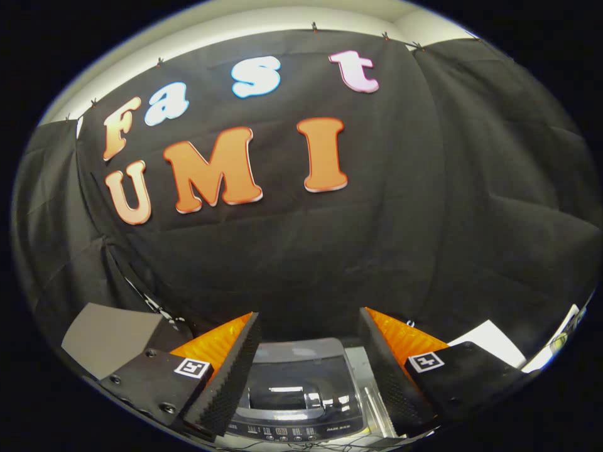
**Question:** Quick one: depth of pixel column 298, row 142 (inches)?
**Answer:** About 27.0 inches

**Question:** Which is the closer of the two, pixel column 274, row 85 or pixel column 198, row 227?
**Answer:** Pixel column 274, row 85

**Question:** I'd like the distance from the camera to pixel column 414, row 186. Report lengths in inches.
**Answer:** About 28.7 inches

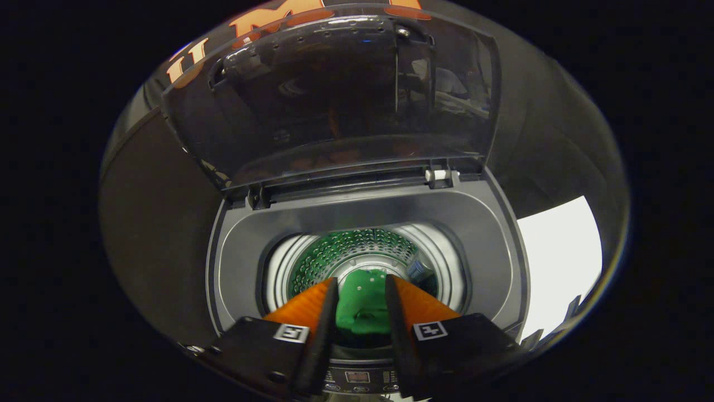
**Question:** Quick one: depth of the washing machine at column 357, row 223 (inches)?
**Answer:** About 9.2 inches

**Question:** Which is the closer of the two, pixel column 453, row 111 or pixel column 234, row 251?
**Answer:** Pixel column 453, row 111

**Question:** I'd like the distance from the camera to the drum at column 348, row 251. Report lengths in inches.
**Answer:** About 10.2 inches

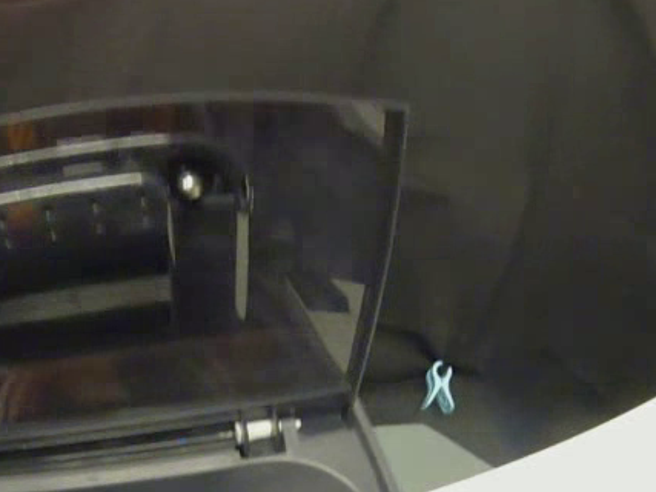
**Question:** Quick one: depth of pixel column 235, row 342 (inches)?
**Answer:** About 10.4 inches

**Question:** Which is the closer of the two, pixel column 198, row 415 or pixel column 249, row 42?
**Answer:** Pixel column 198, row 415

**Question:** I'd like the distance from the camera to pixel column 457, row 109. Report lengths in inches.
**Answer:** About 30.6 inches

